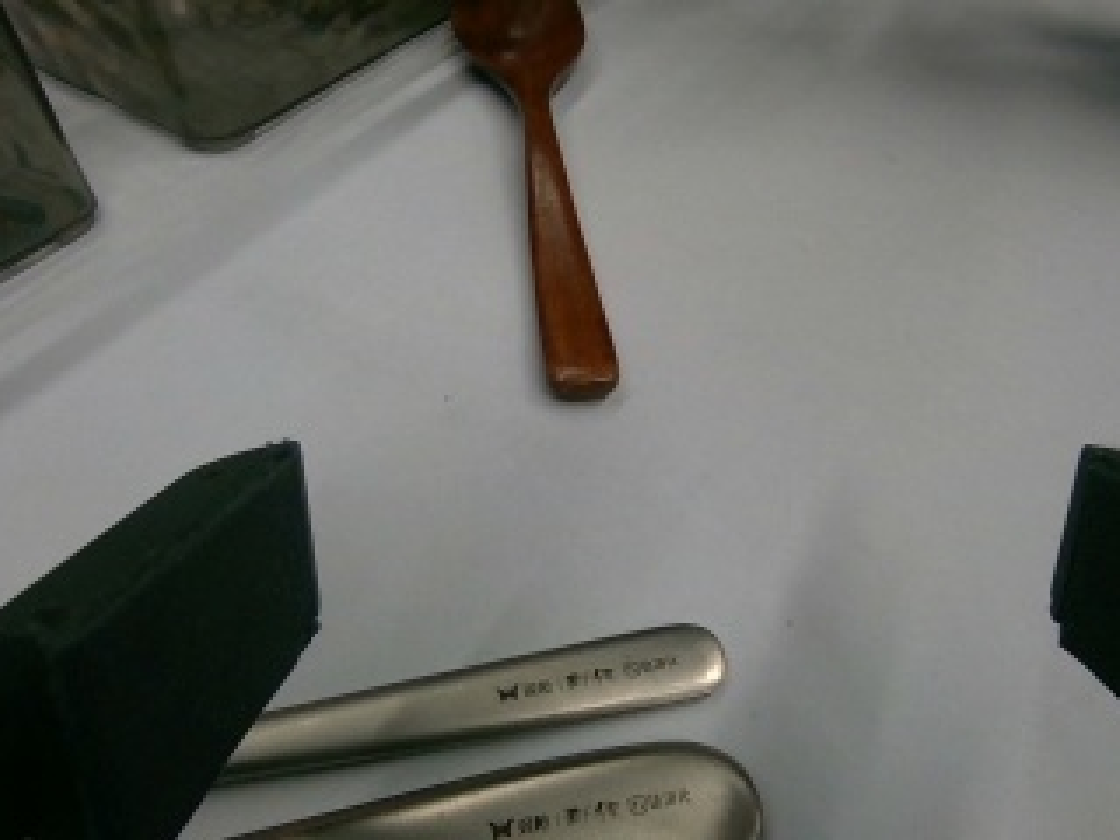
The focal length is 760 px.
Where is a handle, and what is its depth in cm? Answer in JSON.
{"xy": [645, 670], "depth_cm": 12.6}
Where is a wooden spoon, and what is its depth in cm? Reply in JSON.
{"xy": [519, 36], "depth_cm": 23.1}
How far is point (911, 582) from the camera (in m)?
0.146
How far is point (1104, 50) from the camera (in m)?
0.311
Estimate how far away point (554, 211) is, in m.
0.190
